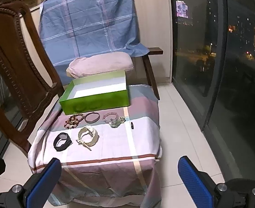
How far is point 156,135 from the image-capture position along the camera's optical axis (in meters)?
0.43

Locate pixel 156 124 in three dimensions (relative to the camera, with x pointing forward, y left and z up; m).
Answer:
(0.477, -0.099, -0.071)

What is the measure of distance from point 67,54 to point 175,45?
1.05 m

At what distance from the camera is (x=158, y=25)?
1.20 meters

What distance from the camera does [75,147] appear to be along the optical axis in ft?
1.31

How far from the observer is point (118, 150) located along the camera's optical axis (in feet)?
1.24

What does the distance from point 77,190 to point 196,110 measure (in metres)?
1.01

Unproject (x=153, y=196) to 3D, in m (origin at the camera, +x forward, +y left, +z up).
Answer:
(0.352, -0.084, -0.276)

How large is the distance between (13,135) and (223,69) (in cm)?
99.3

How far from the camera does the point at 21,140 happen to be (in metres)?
0.34

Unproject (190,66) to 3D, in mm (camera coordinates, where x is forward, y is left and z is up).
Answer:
(1096, -540, 329)

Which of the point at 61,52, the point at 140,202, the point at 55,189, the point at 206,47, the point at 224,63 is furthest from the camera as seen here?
the point at 61,52

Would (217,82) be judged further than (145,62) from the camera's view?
No

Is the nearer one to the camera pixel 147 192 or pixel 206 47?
pixel 147 192

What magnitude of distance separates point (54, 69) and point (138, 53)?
0.72m

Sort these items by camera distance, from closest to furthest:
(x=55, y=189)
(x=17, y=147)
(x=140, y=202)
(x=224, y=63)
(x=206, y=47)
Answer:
(x=17, y=147), (x=55, y=189), (x=140, y=202), (x=224, y=63), (x=206, y=47)

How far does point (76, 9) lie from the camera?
1.02 meters

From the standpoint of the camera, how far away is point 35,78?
47.2 centimetres

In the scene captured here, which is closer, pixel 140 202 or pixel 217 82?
pixel 140 202

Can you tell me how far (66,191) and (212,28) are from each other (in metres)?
1.13

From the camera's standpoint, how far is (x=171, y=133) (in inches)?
37.96

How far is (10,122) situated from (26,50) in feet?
0.99

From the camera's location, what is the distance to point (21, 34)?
392 mm
